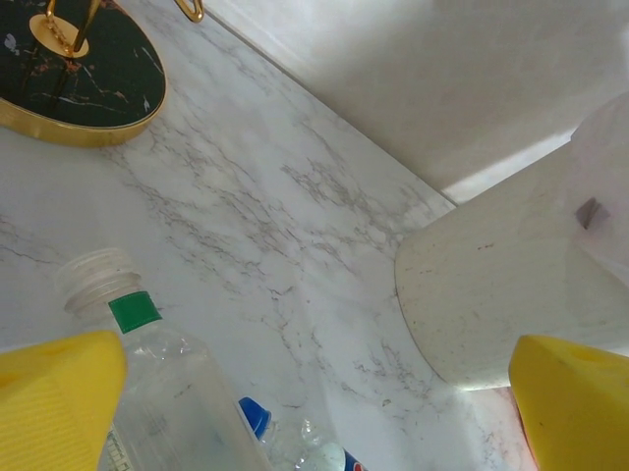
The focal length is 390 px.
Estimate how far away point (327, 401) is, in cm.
32.0
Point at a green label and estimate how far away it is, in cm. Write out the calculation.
Pixel: (134, 309)
Endpoints: (115, 318), (152, 303)
Size in pixels = sqrt((152 - 115)^2 + (318 - 303)^2) = 40 px
Actual size ≈ 2.0 cm
Distance = focal length * actual size / size in pixels = 390 * 2.0 / 40 = 19.5 cm
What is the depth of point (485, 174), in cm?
70.7
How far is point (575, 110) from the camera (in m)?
0.587
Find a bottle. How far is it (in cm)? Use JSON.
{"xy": [298, 445], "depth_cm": 27.9}
